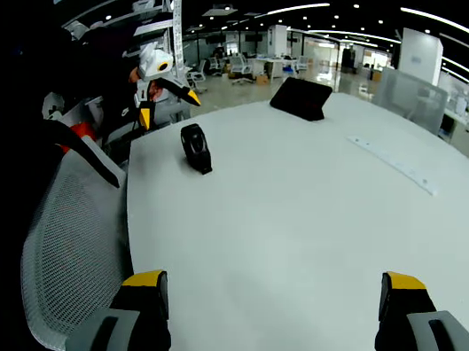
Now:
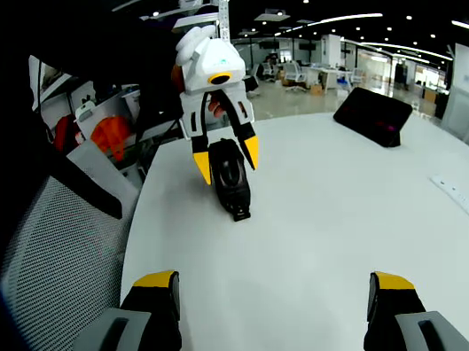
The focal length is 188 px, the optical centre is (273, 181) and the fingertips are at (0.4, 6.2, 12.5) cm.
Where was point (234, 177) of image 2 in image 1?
[200, 145]
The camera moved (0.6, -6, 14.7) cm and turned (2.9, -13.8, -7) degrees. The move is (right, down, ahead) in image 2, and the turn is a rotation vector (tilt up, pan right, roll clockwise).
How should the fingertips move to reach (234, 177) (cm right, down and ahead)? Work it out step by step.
Same point in image 1: (200, 145)
Lens distortion: too large to triangulate
Depth by eye ≈ 24.2 cm
Right of the camera = (x - centre x) · depth / focal length = (234 - 273) · 24.2 / 188 = -5.0 cm
Down from the camera = (y - centre y) · depth / focal length = (177 - 181) · 24.2 / 188 = -0.5 cm
Offset = (right, down, depth) - fingertips = (-5.0, -0.5, 24.2) - (0.4, 6.2, 12.5) = (-5.4, -6.7, 11.7) cm
Is that point where the fingertips would close? no
